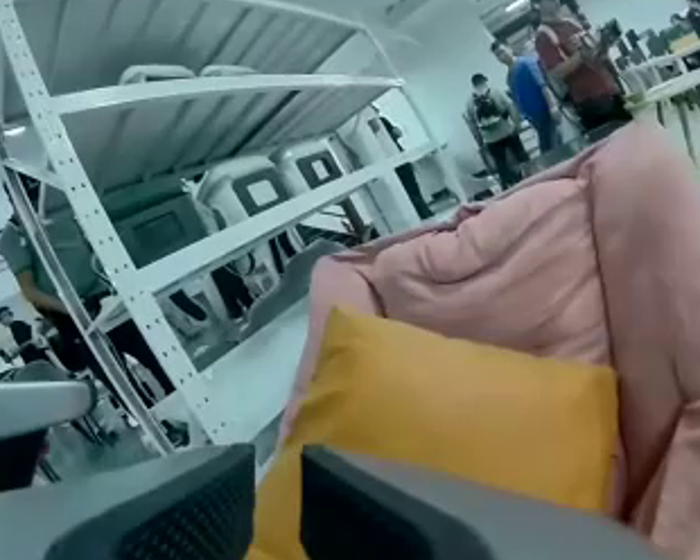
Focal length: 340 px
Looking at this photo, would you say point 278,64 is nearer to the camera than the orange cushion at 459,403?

no

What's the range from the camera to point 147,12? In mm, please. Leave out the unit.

838

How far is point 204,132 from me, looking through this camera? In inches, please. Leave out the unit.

43.7

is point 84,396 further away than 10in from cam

no

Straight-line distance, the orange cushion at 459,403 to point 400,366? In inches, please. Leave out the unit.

2.8

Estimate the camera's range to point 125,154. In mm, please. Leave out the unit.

887

